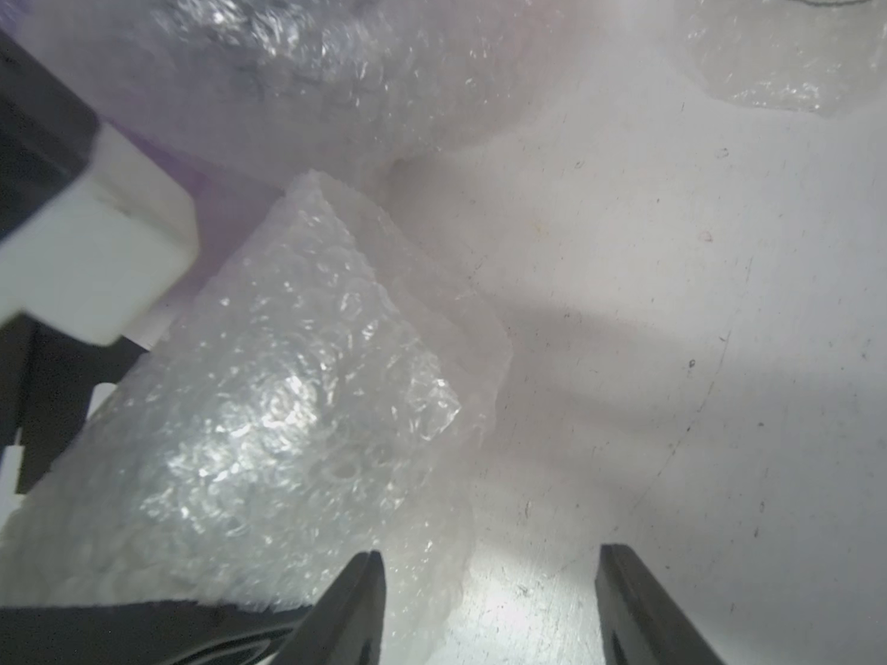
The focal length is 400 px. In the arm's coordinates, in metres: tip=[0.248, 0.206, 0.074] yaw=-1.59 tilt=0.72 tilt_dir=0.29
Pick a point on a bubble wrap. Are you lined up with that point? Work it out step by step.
Bubble wrap: pixel (267, 452)
Going straight down, the gripper lands at: (503, 517)
Gap right in the picture ≈ -0.044 m
Gap up in the picture ≈ 0.025 m
Picture right, in the arm's axes = (cos(yaw), sin(yaw)) = (cos(-1.59), sin(-1.59)) = (-0.019, -1.000)
Picture up, in the arm's axes = (-sin(yaw), cos(yaw)) = (1.000, -0.019)
Move = gap right × picture right + gap up × picture up = -0.044 × (-0.019, -1.000) + 0.025 × (1.000, -0.019) = (0.026, 0.044) m
New position = tip + move = (0.248, 0.206) + (0.026, 0.044) = (0.274, 0.250) m
Distance to move = √(0.026² + 0.044²) = 0.051 m
Lined up (within 0.02 m)? 0.051 ≥ 0.02, so no
